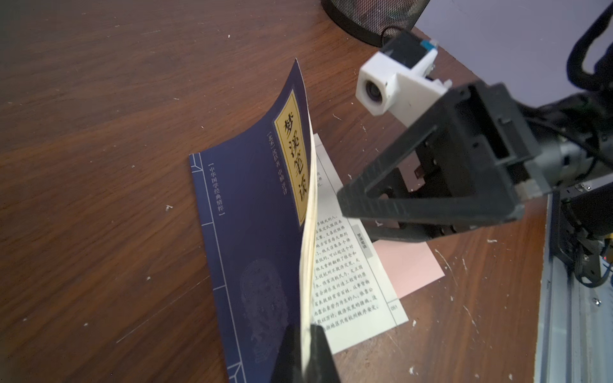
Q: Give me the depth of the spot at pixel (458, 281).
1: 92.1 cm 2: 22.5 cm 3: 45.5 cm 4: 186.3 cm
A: 2
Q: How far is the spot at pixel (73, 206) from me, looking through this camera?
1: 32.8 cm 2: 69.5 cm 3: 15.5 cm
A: 3
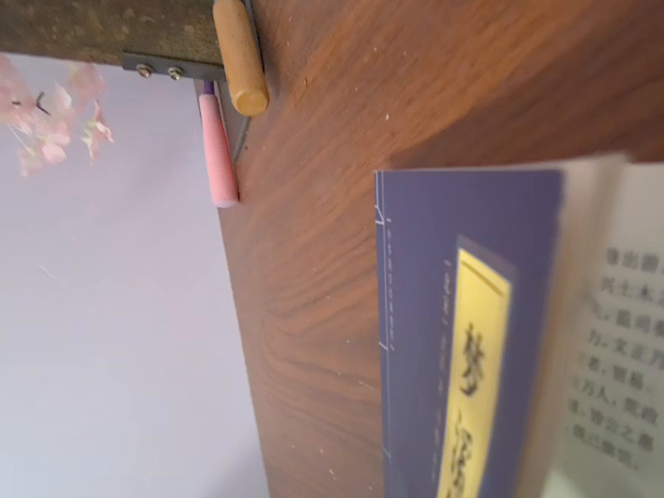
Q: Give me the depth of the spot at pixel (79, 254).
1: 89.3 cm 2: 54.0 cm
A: 2
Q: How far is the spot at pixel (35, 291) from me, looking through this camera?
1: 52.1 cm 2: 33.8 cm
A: 1
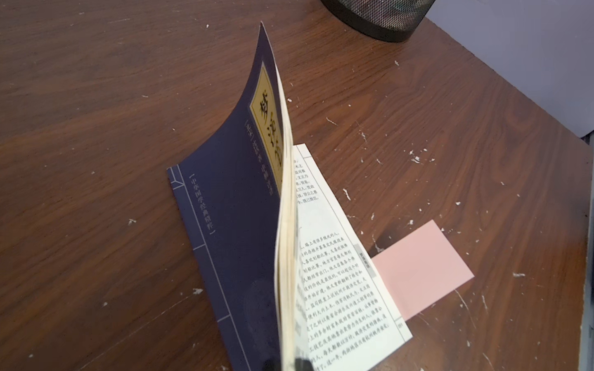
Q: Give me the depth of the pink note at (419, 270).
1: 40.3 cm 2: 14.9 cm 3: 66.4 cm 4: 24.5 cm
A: 4
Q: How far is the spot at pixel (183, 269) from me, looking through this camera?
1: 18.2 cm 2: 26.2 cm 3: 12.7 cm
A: 1
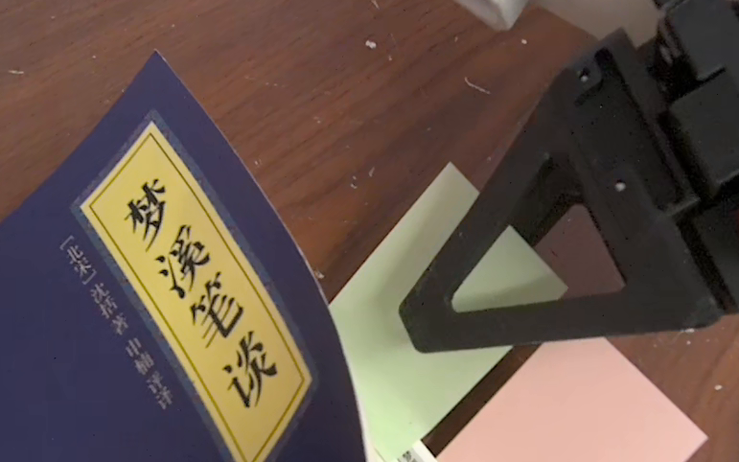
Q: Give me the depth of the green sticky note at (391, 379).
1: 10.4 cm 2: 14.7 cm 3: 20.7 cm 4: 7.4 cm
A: 3
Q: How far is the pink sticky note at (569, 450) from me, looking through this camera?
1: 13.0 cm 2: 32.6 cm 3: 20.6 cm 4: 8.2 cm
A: 3
